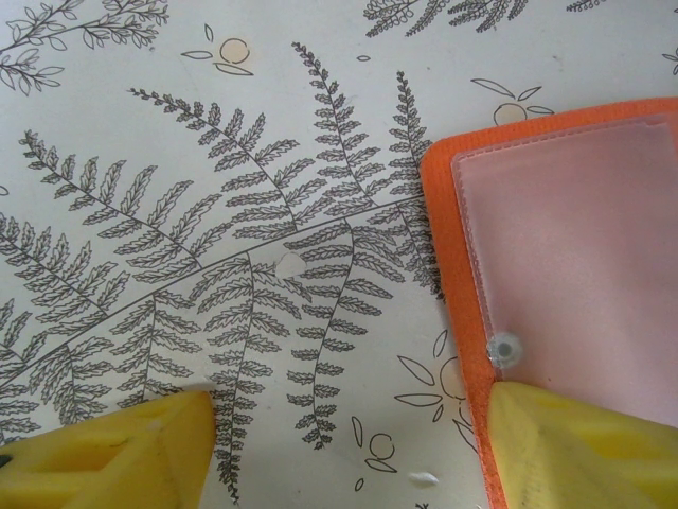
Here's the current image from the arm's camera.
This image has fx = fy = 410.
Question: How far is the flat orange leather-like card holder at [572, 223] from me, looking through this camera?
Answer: About 99 millimeters from the camera.

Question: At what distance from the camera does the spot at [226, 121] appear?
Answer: About 105 millimeters.

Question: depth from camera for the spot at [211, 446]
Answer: About 93 millimeters from the camera.

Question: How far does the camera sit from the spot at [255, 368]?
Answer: Around 97 millimeters.

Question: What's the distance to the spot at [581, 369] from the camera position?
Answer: Somewhere near 96 millimeters.

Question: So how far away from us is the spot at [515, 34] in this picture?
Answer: 109 millimeters or so.

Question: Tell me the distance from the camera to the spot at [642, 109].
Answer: I'd estimate 99 millimeters.

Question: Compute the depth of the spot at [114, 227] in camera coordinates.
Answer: 101 millimeters from the camera.

